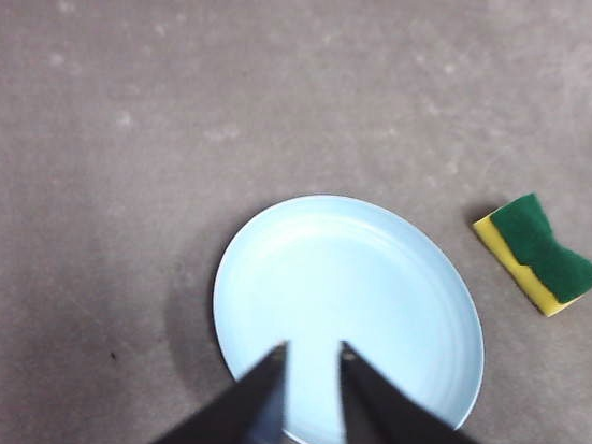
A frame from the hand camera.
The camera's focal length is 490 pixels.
### Are my finger tips less than 14 cm off from the plate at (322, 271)?
No

